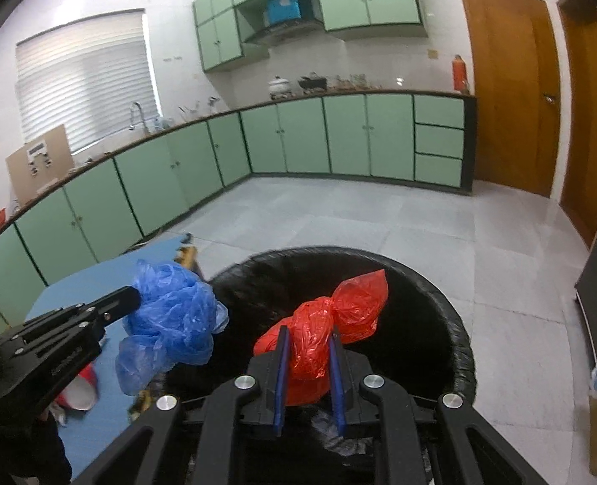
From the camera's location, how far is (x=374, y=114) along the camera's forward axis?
1.75 m

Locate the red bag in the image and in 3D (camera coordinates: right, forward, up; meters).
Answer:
(329, 316), at (0.015, 0.121, -0.036)

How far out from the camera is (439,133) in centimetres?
155.4

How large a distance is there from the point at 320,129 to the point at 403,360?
210.3cm

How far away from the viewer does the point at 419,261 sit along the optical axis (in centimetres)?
113.2

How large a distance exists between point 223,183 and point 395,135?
1.62m

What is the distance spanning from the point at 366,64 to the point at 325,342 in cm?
263.4

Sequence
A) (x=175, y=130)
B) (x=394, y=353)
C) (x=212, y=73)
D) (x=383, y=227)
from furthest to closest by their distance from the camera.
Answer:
1. (x=212, y=73)
2. (x=175, y=130)
3. (x=383, y=227)
4. (x=394, y=353)

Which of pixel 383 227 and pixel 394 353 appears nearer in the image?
pixel 394 353

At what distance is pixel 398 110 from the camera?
163.6 cm

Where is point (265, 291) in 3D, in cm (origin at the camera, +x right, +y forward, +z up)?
(-4.7, 36.2, -6.9)

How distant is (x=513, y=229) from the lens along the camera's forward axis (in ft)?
4.03

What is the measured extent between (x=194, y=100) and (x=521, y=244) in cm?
323.1

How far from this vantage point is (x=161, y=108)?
2144 millimetres

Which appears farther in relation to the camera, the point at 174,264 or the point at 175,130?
the point at 175,130

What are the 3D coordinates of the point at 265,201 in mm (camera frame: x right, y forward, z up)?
(-266, 2063, 336)

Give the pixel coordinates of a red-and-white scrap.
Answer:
(78, 390)

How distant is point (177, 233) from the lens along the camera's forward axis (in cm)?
184.9

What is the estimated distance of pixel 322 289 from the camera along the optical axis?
1.220 feet
